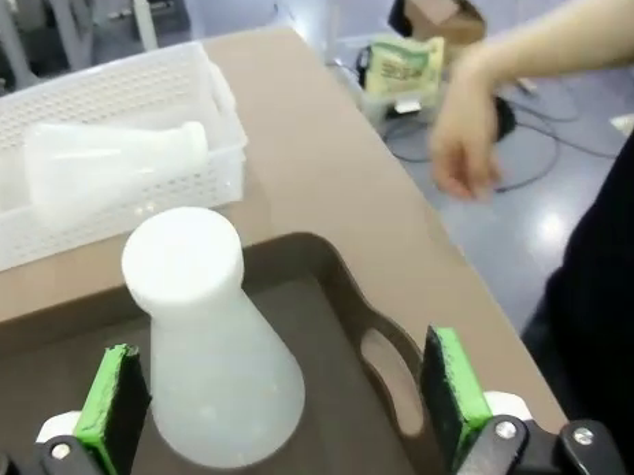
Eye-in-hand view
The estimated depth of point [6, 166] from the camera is 0.499 m.
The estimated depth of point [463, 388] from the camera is 0.108 m.
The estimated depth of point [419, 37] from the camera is 1.938 m.
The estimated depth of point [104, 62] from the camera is 2.296 m.
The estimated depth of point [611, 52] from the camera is 0.351 m.
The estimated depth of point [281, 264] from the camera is 0.393 m.
